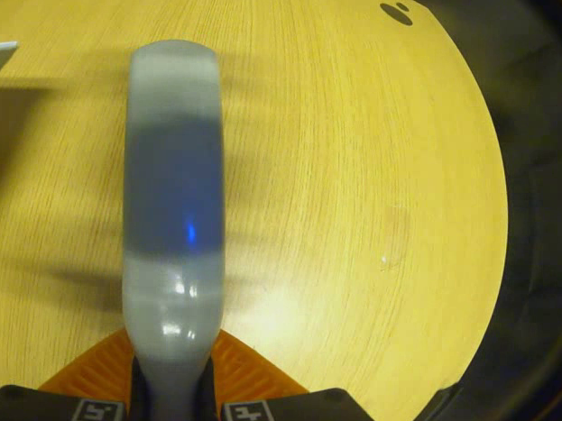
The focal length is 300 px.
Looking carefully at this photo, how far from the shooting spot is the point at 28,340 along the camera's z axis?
0.12 m

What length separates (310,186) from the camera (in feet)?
0.62

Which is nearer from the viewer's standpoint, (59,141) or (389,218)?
(59,141)

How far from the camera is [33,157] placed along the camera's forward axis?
0.13 meters

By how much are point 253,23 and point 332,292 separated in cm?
23.8

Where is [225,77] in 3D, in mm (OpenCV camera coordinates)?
(-32, -105, 180)

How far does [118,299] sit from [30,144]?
0.13 m

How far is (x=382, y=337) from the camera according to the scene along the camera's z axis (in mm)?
203

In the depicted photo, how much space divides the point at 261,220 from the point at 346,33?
0.721ft

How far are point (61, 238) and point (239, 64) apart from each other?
183mm

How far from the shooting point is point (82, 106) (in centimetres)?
14.5

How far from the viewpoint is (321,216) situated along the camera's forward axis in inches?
7.40

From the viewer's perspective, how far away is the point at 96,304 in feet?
0.46

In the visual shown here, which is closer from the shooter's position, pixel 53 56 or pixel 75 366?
pixel 75 366

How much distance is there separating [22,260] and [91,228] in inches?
2.23

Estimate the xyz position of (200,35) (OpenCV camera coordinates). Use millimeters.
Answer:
(-47, -153, 179)

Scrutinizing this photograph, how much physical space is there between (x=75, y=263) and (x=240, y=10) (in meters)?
0.26

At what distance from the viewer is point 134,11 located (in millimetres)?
164

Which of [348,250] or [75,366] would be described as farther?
[348,250]

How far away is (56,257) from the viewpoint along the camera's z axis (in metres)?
0.13

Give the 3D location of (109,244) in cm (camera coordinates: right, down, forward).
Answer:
(-9.8, 2.4, 14.5)
